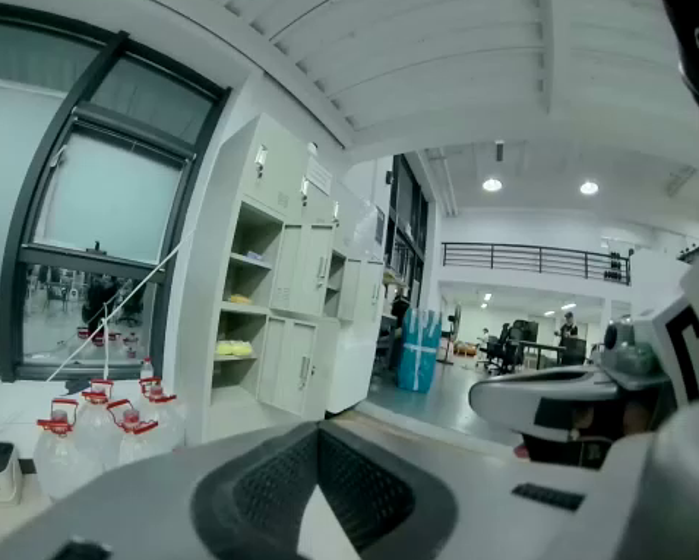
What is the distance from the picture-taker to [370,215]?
6.349 ft

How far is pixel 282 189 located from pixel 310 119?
1293 millimetres

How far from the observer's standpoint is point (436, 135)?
5.911 ft

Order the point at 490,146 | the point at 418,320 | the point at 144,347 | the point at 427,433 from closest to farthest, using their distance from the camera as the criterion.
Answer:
the point at 144,347
the point at 427,433
the point at 418,320
the point at 490,146

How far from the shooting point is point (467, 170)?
5.53 metres

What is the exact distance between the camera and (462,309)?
650.6 cm

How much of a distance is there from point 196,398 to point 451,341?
238.85 inches

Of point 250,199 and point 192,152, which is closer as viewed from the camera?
point 250,199

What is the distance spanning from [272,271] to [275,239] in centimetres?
16.7

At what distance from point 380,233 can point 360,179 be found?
80.7 centimetres

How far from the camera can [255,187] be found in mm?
880

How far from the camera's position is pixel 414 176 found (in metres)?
5.79

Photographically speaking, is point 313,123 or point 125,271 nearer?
point 125,271

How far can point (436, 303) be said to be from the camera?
260.38 inches

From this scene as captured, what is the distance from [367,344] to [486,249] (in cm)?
649.2

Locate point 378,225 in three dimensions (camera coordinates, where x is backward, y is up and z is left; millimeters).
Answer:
(-2971, 722, -384)

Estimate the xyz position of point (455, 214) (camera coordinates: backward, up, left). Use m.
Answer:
(-7.230, 2.248, -3.566)

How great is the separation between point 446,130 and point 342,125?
3.231ft

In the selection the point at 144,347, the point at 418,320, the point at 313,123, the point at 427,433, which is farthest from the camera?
the point at 418,320

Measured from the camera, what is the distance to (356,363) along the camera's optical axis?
61.95 inches

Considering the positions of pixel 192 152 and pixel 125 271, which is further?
pixel 192 152

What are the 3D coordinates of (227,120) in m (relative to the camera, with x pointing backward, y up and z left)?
(-1.190, 1.094, 0.754)

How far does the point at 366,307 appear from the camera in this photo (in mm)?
1457
